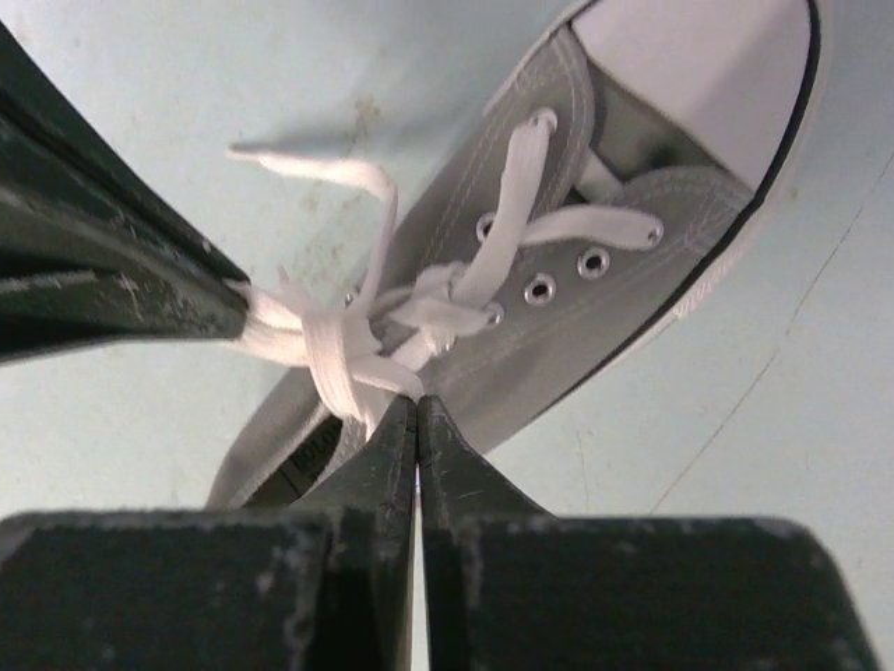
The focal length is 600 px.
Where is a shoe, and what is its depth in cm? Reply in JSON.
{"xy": [580, 224], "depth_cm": 16.1}
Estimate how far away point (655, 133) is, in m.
0.163
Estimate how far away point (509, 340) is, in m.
0.176
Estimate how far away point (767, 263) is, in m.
0.197
